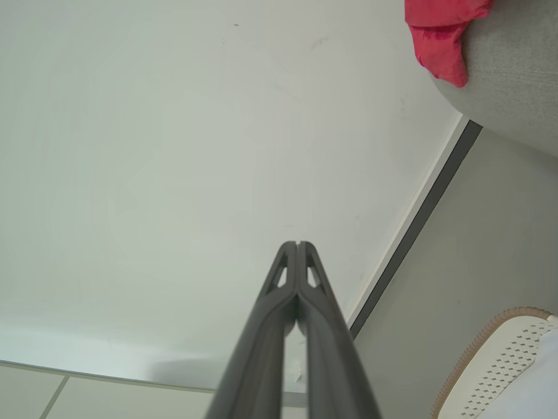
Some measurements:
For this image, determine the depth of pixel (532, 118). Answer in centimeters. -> 23.6 centimeters
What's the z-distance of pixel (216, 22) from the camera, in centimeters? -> 56.6 centimeters
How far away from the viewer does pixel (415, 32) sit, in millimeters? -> 309 millimeters
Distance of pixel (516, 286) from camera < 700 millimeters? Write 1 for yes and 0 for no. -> 1
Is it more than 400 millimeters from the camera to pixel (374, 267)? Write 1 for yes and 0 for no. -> 1
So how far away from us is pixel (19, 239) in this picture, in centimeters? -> 77.0 centimeters
